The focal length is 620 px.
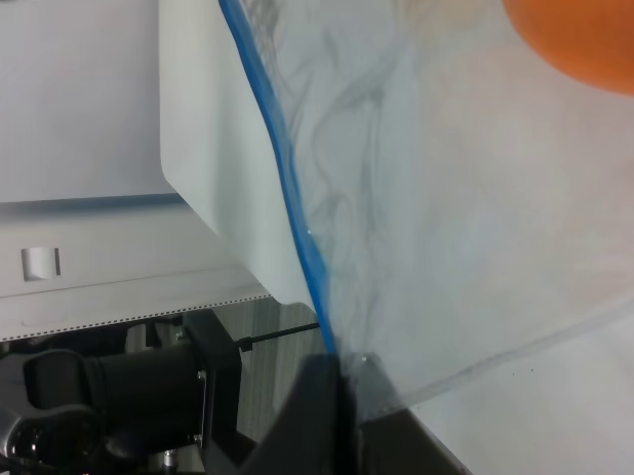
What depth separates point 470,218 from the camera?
32.4 centimetres

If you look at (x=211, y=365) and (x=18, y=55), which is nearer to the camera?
(x=211, y=365)

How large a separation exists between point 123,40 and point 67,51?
0.230ft

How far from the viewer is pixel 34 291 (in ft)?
3.908

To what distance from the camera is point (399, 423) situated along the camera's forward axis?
0.298 feet

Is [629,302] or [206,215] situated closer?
[629,302]

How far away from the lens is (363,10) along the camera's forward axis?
381 mm

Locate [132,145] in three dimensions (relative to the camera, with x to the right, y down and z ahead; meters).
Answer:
(-0.268, -0.134, 0.916)

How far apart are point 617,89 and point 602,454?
5.90 inches

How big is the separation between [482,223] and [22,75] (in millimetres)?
679

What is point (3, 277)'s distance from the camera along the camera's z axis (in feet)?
3.744

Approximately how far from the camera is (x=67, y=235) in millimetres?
1142

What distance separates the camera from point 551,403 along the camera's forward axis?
11.17 inches

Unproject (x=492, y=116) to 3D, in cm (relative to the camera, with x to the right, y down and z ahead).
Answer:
(8.4, -5.8, 30.0)

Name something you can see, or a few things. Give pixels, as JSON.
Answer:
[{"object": "strip", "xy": [288, 186]}]

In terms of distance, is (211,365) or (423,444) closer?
(423,444)

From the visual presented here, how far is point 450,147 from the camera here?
33.0cm

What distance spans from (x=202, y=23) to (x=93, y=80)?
0.901 ft
